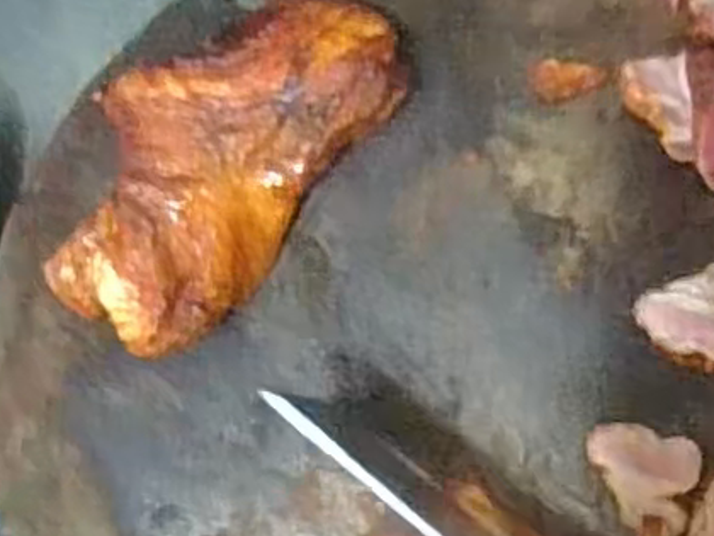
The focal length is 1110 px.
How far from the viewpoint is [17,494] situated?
509 millimetres

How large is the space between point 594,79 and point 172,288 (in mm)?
204

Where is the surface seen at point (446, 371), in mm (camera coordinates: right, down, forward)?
(40, 47, 495)

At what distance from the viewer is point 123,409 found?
505 millimetres

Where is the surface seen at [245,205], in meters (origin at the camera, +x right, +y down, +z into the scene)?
(-0.049, -0.026, 0.488)

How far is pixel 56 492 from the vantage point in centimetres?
50.6

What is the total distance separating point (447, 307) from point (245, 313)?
0.093 m

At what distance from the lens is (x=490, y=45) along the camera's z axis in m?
0.507

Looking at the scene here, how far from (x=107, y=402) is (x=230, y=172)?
12.1 centimetres

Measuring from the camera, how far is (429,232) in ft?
1.649

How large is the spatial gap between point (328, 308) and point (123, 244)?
0.096 m

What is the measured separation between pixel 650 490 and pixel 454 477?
0.269ft

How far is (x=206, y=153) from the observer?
48.4cm

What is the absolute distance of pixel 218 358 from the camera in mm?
508

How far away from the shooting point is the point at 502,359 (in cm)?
49.2

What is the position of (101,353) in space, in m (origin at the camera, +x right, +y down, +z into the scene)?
(-0.119, 0.040, 0.511)

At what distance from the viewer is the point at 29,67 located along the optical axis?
63.1cm

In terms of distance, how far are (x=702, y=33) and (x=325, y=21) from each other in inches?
6.12
